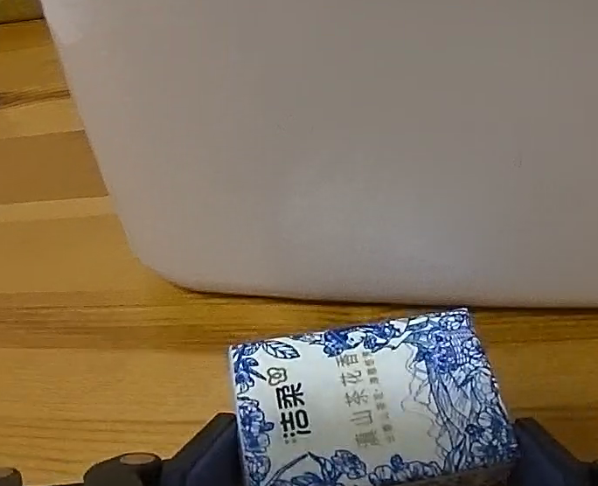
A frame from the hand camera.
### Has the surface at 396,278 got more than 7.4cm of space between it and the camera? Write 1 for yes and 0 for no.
1

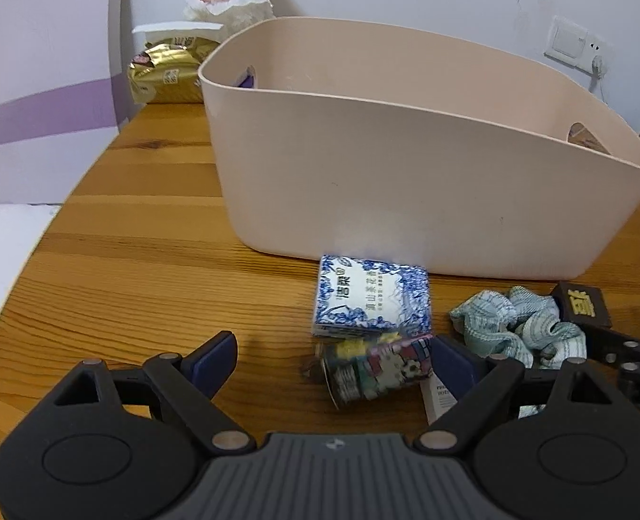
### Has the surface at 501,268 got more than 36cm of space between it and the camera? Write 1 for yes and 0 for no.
0

